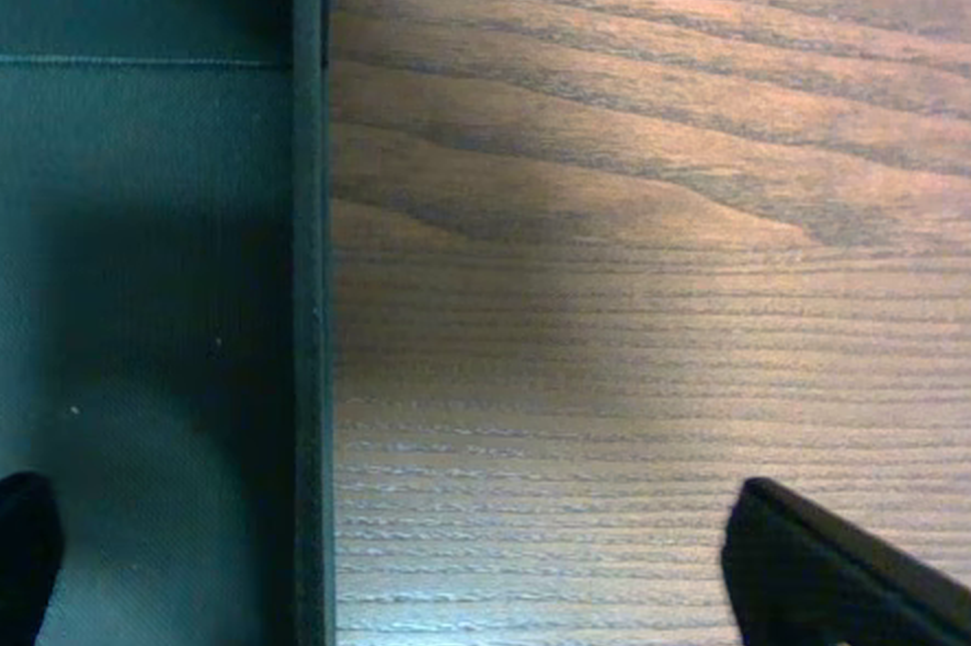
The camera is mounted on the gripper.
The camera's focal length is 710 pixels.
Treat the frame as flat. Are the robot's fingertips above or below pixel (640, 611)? Above.
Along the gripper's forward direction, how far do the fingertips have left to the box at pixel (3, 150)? Roughly 2.9 inches.
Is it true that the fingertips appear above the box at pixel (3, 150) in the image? No.
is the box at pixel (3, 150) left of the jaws Yes
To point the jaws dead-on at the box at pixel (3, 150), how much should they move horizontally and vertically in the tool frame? 3.2 inches to the left, then 1.1 inches up.
